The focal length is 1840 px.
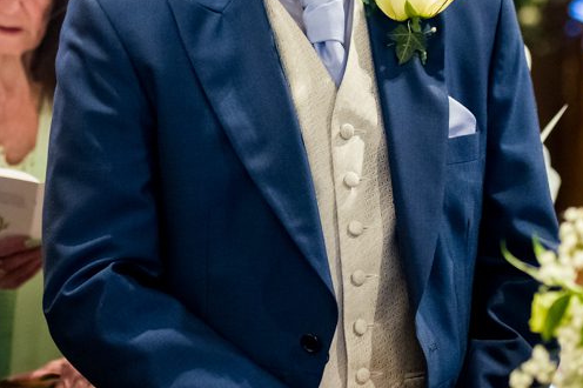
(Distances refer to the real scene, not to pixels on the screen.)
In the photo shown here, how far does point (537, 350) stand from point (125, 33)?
0.94m

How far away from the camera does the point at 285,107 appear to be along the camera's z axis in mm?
2548

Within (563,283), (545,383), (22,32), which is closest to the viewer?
(563,283)

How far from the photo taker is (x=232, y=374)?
245cm

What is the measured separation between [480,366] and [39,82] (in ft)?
4.34

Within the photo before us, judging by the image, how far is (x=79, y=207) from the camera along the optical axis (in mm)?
2510

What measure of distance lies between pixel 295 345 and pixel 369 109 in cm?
35

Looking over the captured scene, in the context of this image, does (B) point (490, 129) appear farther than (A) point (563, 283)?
Yes

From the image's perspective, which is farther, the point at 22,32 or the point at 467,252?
the point at 22,32

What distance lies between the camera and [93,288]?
8.10ft

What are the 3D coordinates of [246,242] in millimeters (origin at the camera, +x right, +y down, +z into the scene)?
(-62, 67, 2525)

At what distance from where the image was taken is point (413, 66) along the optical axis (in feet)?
8.56

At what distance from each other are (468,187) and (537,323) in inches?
30.2

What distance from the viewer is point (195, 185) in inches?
99.9

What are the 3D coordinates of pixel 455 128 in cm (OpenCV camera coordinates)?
(23, -9, 264)

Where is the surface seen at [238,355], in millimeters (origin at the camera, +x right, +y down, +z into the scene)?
(-72, 218, 2491)

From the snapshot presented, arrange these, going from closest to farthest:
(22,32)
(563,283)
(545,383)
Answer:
(563,283)
(545,383)
(22,32)

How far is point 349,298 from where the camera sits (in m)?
2.56

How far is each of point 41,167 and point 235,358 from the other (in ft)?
3.73

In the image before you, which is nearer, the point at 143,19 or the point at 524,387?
the point at 524,387

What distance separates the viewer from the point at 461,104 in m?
2.67

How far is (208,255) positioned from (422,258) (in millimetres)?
292

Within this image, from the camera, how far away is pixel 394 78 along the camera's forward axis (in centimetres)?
260
